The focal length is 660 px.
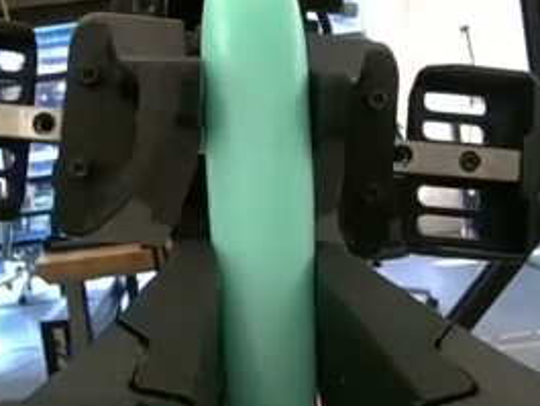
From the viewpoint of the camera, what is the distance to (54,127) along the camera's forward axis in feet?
0.594

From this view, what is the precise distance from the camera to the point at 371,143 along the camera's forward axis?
17.8 cm

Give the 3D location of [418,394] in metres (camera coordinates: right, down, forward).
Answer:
(0.014, 0.018, 0.066)

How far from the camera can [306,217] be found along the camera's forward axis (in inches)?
3.80

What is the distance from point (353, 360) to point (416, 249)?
12.3cm

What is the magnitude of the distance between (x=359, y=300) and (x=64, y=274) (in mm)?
1911

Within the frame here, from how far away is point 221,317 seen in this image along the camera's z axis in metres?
0.093

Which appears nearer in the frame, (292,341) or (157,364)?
(157,364)

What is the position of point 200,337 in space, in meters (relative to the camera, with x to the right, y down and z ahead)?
(-0.008, 0.015, 0.073)

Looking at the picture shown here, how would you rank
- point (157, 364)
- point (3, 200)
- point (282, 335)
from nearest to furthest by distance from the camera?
point (157, 364) → point (282, 335) → point (3, 200)

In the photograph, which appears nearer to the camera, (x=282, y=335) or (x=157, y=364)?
(x=157, y=364)

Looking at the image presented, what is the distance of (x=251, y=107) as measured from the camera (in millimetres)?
98

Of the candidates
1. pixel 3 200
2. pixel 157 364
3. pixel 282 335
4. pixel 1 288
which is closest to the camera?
pixel 157 364

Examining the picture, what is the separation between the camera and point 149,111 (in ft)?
0.407

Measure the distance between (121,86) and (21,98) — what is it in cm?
4.1

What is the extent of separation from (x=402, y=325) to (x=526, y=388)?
0.053ft

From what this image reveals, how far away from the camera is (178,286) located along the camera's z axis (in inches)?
3.42

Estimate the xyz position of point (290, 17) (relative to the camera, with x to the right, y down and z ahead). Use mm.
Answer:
(3, -30, 106)

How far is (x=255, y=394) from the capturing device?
3.65 inches

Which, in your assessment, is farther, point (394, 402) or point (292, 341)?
point (292, 341)

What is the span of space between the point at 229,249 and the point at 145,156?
0.137 ft

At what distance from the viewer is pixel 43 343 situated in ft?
8.464

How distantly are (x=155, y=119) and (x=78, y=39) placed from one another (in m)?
0.058
